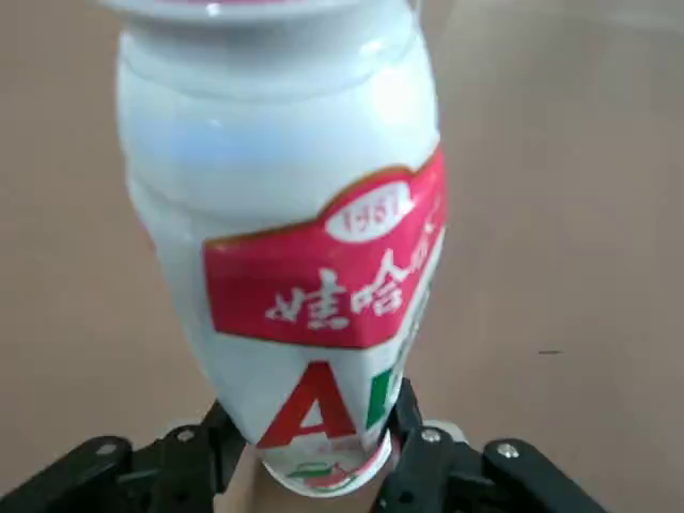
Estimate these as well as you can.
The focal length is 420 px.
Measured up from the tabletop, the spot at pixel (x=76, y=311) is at zero centimetres.
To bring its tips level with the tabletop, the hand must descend four centimetres.
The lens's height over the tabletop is twenty centimetres.
